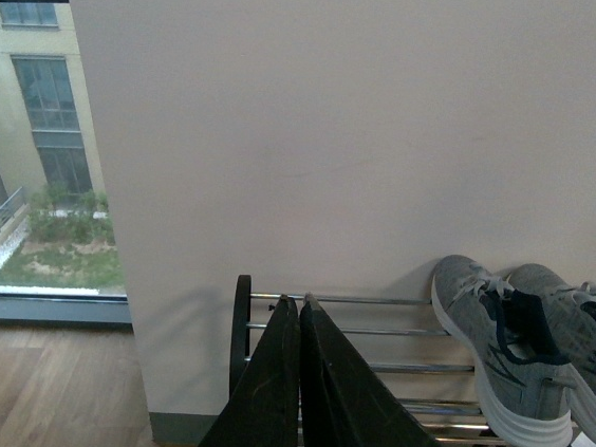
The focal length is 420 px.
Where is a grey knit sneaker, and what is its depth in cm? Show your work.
Pixel: (522, 374)
Edges: (475, 366), (548, 331)
Span in pixels = sqrt((548 - 475)**2 + (366 - 331)**2) = 81 px
Actual span ~ 8.2 cm
Distance = focal length * actual span / span in pixels = 420 * 8.2 / 81 = 42.5 cm
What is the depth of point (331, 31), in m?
0.468
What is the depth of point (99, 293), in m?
1.400
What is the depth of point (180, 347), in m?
0.735
